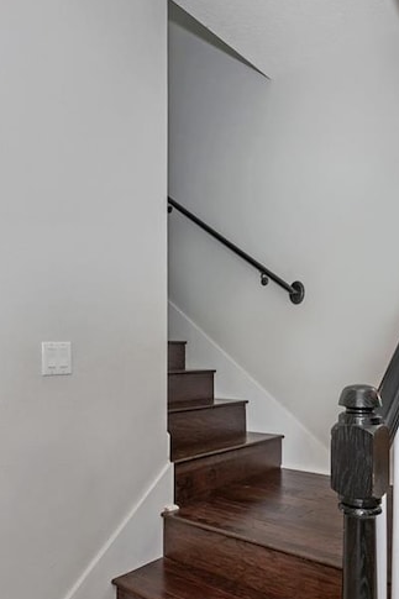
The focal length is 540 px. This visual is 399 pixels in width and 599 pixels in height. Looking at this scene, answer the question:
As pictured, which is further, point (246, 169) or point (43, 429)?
point (246, 169)

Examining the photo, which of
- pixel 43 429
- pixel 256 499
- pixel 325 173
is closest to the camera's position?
pixel 43 429

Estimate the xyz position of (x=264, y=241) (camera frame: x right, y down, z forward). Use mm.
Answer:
(386, -335, 3179)

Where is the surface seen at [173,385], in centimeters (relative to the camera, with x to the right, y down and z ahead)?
(-13, 46, 280)

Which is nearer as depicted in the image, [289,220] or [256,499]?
[256,499]

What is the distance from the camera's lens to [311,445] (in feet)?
9.54

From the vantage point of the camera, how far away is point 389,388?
1080 millimetres

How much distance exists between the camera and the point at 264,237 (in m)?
3.18

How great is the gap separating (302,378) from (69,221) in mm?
1656

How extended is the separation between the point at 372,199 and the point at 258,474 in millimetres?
1534

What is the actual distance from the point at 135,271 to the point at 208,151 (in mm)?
1632

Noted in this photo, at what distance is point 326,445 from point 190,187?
183 centimetres

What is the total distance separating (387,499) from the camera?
1135 millimetres

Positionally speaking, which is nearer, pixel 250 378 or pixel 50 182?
pixel 50 182

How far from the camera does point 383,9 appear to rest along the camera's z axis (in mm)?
2566

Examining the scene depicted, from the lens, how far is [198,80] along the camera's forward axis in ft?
11.8

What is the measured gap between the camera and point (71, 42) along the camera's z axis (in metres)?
1.92

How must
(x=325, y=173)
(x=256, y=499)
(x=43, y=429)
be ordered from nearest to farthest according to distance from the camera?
1. (x=43, y=429)
2. (x=256, y=499)
3. (x=325, y=173)

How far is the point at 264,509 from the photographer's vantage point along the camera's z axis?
2.19m

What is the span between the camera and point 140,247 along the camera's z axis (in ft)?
7.06

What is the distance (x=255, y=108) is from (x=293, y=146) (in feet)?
1.26

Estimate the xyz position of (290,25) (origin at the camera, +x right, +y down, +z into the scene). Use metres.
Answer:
(0.45, -1.34, 2.70)

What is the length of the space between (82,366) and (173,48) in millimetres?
2628
